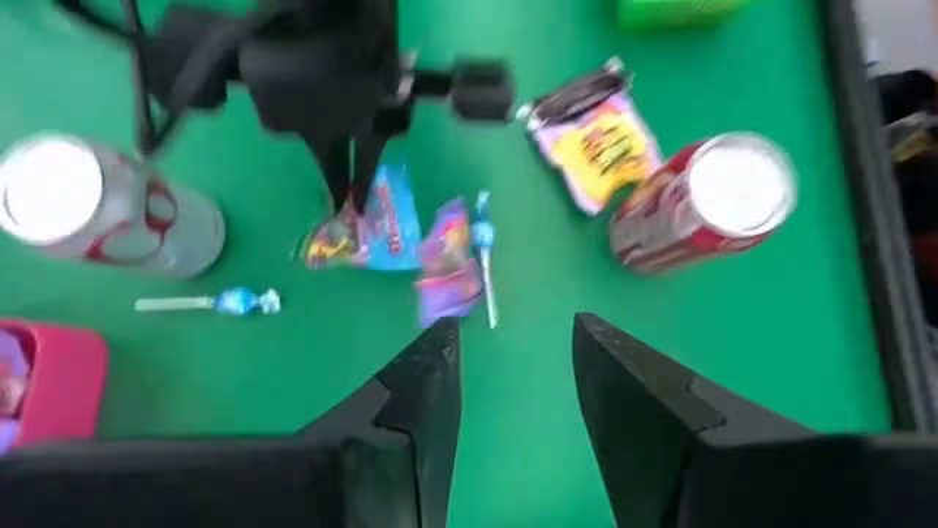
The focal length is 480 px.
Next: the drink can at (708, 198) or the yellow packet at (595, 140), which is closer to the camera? drink can
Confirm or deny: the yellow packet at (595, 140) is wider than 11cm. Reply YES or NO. NO
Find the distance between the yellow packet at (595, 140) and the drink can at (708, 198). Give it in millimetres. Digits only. 124
